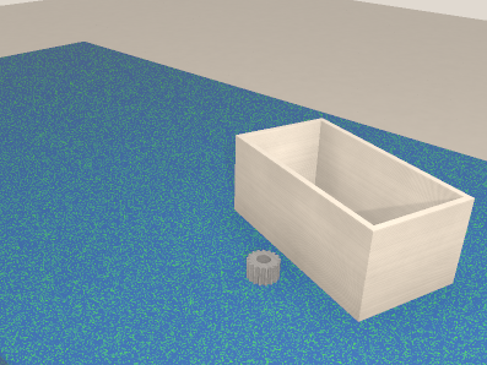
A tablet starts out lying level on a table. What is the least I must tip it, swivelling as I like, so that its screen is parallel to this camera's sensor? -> 63°
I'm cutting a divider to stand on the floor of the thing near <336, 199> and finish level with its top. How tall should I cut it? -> 7 centimetres
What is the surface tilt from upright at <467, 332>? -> 90°
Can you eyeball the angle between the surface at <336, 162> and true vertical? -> 0°
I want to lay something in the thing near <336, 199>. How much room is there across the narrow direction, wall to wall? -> 9 centimetres
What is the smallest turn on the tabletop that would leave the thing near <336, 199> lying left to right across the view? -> 60°
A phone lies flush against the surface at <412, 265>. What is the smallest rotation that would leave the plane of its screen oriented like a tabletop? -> 90°
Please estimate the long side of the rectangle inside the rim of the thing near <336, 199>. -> 17 centimetres
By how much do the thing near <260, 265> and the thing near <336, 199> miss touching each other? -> 2 centimetres
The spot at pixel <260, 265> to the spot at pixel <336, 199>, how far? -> 15 centimetres
